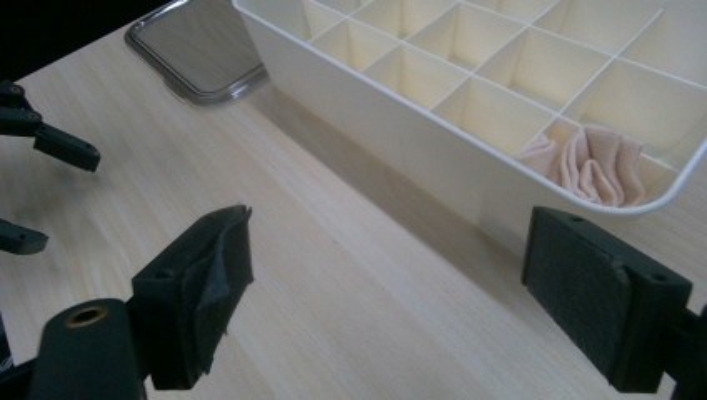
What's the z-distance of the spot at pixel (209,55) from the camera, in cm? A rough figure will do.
36 centimetres
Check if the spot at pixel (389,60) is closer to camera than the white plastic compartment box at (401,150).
Nope
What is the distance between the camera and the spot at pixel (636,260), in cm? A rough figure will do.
7 centimetres
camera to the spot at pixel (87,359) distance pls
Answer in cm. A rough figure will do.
5 centimetres
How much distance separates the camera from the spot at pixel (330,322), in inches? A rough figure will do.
8 inches
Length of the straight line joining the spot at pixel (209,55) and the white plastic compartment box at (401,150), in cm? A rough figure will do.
25 centimetres
